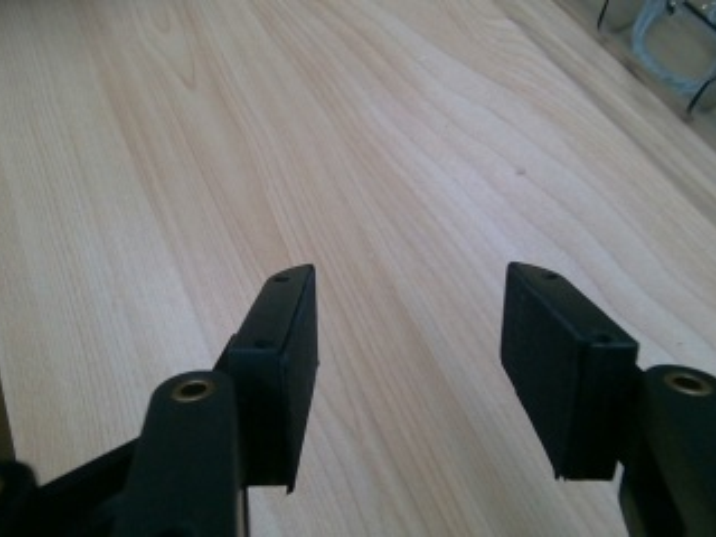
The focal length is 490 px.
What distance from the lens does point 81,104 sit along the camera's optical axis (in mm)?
255

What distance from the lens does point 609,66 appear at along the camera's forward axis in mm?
226

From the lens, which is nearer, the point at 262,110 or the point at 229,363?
the point at 229,363

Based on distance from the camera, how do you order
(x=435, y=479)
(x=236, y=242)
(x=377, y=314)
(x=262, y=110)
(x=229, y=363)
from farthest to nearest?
1. (x=262, y=110)
2. (x=236, y=242)
3. (x=377, y=314)
4. (x=435, y=479)
5. (x=229, y=363)

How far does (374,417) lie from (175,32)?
0.769ft

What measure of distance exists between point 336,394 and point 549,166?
13.1 cm

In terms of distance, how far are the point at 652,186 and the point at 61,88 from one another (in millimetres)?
294

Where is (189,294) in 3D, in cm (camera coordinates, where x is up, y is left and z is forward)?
(-1.1, 7.0, 20.3)

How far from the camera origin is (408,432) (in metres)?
0.172

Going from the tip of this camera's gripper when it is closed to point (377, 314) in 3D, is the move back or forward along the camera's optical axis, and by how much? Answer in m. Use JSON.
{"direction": "forward", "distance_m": 0.078}

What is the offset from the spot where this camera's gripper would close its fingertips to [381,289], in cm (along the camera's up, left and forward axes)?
(-0.2, 0.2, 8.2)

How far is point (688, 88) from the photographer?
21.4 centimetres

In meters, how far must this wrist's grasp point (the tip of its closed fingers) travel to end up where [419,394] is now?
0.076

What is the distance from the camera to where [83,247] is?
21.9 cm

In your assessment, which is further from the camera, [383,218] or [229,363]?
[383,218]

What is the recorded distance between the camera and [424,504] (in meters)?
0.162

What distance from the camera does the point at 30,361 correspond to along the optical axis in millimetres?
199

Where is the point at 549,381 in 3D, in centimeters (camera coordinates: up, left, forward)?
(-1.9, -3.2, 8.1)

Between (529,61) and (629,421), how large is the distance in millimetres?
207

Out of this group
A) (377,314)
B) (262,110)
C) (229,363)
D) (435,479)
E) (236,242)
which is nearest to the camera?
(229,363)

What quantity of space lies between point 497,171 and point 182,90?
0.536 feet

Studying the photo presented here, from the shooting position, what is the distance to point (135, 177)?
231 millimetres

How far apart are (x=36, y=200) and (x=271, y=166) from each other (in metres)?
0.113

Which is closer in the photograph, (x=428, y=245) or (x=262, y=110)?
(x=428, y=245)

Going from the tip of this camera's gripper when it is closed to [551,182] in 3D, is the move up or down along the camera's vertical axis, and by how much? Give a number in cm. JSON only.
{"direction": "up", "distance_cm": 4.3}

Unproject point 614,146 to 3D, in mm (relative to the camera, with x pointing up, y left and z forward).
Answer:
(53, -112, 209)

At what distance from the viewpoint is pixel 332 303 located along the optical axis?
7.66 inches
